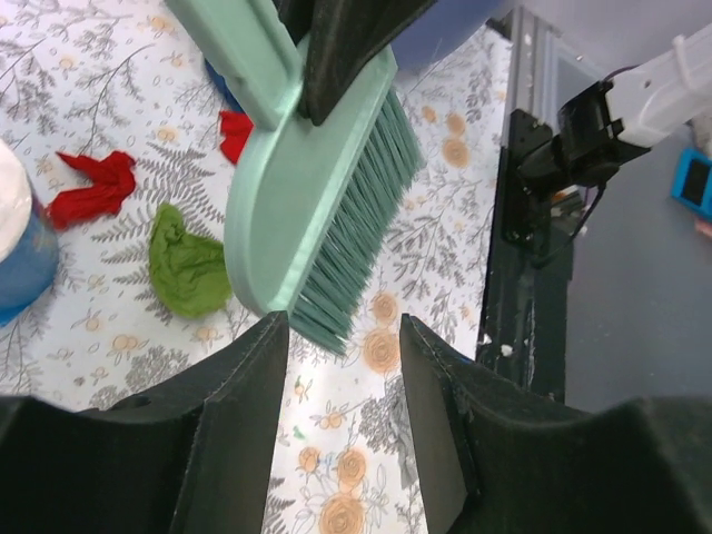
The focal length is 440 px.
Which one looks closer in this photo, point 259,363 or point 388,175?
point 259,363

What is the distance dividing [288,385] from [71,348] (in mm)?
166

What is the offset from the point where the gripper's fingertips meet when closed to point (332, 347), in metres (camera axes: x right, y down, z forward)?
(-0.006, 0.018, 0.055)

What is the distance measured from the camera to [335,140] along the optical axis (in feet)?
0.528

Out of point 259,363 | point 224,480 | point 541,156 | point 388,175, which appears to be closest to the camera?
point 224,480

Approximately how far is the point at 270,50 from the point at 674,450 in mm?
119

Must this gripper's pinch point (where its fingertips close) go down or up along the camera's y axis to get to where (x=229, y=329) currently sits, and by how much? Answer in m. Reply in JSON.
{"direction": "down", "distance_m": 0.031}

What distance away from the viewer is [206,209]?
380 millimetres

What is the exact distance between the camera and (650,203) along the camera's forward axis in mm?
670

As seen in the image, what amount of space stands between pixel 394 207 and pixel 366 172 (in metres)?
0.041

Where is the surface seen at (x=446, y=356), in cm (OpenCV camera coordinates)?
(2.4, 2.0, 10.4)

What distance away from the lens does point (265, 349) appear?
112mm

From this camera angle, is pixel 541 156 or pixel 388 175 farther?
pixel 541 156

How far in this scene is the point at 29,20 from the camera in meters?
0.359

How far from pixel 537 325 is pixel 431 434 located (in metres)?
0.458

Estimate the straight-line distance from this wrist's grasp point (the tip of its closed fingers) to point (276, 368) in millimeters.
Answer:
29

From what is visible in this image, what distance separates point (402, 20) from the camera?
0.147 m

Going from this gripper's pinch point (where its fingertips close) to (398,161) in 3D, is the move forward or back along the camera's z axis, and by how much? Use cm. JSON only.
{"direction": "forward", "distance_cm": 6.5}

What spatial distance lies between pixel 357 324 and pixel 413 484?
0.503 ft

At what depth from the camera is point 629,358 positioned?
1.832 ft

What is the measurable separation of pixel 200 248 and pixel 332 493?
0.230 metres

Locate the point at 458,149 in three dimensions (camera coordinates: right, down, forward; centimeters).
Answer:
(13.5, -14.6, 52.5)

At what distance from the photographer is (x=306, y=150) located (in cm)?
14.5

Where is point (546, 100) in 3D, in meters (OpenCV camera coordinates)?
(0.288, -0.246, 0.625)

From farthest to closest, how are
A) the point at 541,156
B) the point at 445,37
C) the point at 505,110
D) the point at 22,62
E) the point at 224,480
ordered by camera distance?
the point at 505,110, the point at 541,156, the point at 445,37, the point at 22,62, the point at 224,480

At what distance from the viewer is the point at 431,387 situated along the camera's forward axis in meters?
0.097

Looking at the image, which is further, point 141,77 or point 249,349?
point 141,77
